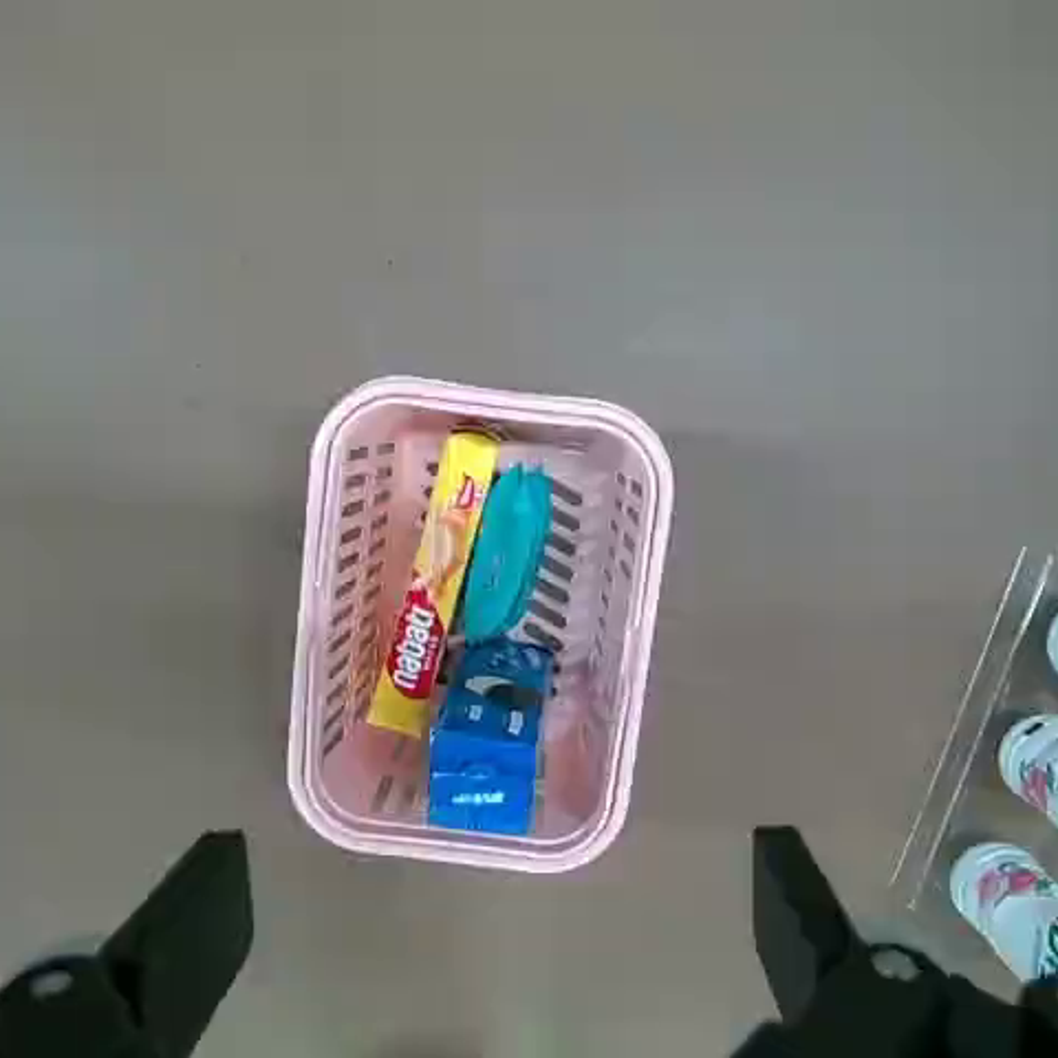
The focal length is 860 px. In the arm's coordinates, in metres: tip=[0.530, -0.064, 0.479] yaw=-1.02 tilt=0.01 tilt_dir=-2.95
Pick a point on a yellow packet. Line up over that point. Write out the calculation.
Yellow packet: at (468, 461)
Where the gripper would land: (550, 528)
Error right in the picture ≈ -0.048 m
Error up in the picture ≈ 0.050 m
Picture right, in the arm's axes = (cos(yaw), sin(yaw)) = (cos(-1.02), sin(-1.02)) = (0.523, -0.852)
Picture up, in the arm's axes = (-sin(yaw), cos(yaw)) = (0.852, 0.523)
Move = error right × picture right + error up × picture up = -0.048 × (0.523, -0.852) + 0.050 × (0.852, 0.523) = (0.017, 0.067) m
Goal = tip + move = (0.530, -0.064) + (0.017, 0.067) = (0.547, 0.003) m
Length of the move = √(0.017² + 0.067²) = 0.069 m
Lined up before the move (within 0.02 m)? 0.069 ≥ 0.02, so no
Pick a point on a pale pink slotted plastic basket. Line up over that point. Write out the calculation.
Pale pink slotted plastic basket: at (355, 772)
Where the gripper would land: (550, 528)
Error right in the picture ≈ -0.126 m
Error up in the picture ≈ -0.149 m
Picture right, in the arm's axes = (cos(yaw), sin(yaw)) = (cos(-1.02), sin(-1.02)) = (0.523, -0.852)
Picture up, in the arm's axes = (-sin(yaw), cos(yaw)) = (0.852, 0.523)
Move = error right × picture right + error up × picture up = -0.126 × (0.523, -0.852) + (-0.149) × (0.852, 0.523) = (-0.193, 0.029) m
Goal = tip + move = (0.530, -0.064) + (-0.193, 0.029) = (0.337, -0.035) m
Length of the move = √((-0.193)² + 0.029²) = 0.195 m
Lined up before the move (within 0.02 m)? 0.195 ≥ 0.02, so no
